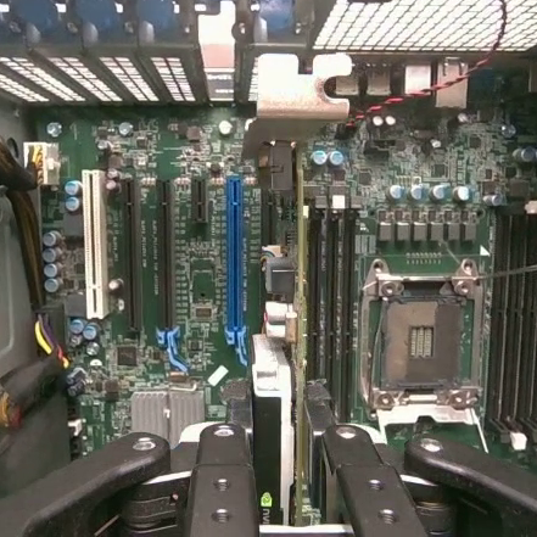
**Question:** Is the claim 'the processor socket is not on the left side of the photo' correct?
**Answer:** yes

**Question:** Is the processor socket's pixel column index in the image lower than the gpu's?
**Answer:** no

